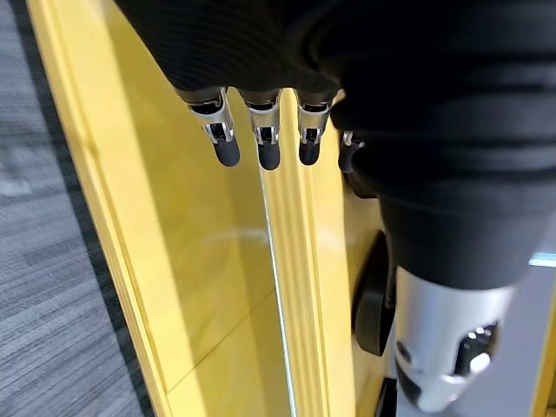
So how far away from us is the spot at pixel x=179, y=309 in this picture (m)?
0.554
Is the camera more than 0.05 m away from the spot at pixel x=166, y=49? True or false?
True.
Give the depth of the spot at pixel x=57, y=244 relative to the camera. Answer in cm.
52.0
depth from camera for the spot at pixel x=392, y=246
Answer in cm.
6.8
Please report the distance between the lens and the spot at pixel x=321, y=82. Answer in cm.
9.0
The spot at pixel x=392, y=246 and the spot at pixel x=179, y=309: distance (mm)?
567
